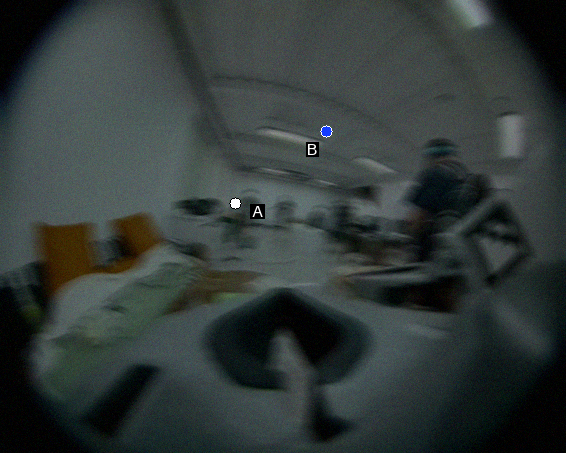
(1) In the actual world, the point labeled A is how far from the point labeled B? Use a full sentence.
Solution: The distance of the point labeled A from the point labeled B is about 3.84m.
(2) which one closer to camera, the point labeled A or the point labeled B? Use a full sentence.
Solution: Of the point labeled A and the point labeled B, the camera is closer to the point labeled B.
